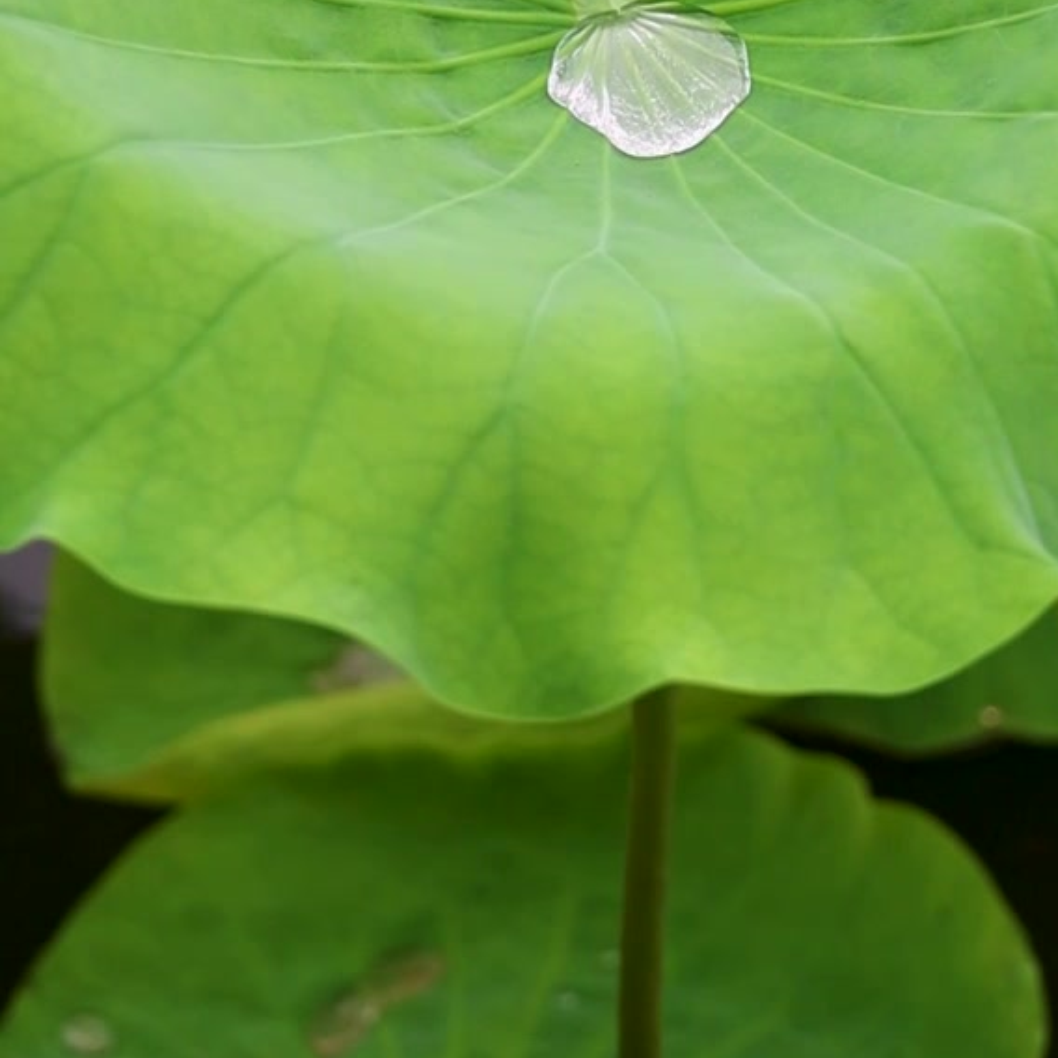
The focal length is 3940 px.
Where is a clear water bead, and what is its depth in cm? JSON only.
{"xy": [645, 71], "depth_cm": 99.6}
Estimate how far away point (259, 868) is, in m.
1.28
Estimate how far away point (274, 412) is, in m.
0.90
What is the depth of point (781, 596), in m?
0.89
